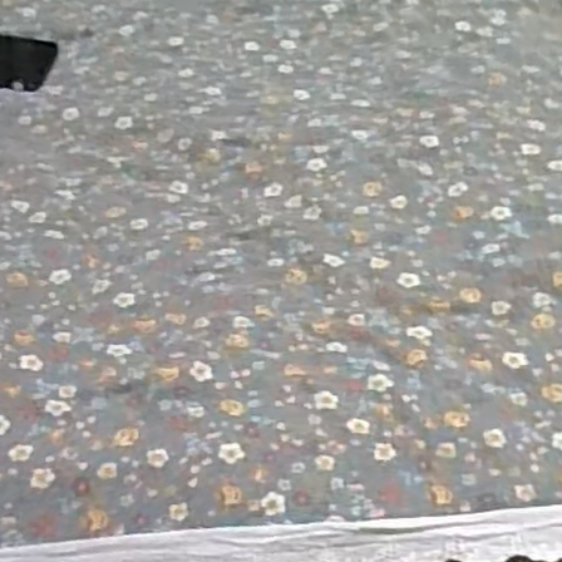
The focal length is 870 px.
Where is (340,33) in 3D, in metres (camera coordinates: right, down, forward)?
(0.049, -0.212, 0.780)

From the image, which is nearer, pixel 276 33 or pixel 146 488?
pixel 146 488

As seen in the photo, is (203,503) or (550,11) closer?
(203,503)

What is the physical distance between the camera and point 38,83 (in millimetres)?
754

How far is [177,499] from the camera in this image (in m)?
0.431

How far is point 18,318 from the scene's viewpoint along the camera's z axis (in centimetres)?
49.5

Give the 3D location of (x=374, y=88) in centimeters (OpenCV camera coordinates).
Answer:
(7.1, -14.9, 70.7)

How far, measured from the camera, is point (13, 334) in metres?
0.485

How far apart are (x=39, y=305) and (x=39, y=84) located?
0.313 m

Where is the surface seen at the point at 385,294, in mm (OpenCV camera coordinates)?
(63, 9, 542)

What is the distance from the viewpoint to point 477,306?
1.746 feet

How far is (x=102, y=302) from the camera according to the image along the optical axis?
0.524m

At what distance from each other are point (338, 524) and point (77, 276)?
8.89 inches

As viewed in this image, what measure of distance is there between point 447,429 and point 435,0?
18.69 inches

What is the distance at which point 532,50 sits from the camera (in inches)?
29.29

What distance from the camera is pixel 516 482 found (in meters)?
0.453

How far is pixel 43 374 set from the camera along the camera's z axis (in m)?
0.470

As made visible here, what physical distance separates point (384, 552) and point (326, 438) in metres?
0.066

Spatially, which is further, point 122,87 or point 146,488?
point 122,87

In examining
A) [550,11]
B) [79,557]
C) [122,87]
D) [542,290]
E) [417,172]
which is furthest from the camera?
[550,11]

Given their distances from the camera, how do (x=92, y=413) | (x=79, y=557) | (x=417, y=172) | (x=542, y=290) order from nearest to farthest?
(x=79, y=557) < (x=92, y=413) < (x=542, y=290) < (x=417, y=172)

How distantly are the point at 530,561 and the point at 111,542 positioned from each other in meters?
0.210

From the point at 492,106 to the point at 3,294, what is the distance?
1.273ft
